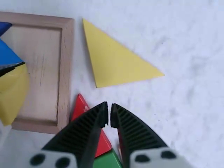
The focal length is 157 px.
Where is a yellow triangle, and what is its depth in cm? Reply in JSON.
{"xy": [115, 65], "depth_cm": 15.6}
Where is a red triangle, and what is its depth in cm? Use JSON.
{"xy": [79, 106], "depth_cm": 16.4}
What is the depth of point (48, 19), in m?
0.15
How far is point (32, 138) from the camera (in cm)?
17.8
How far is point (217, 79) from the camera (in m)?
0.17
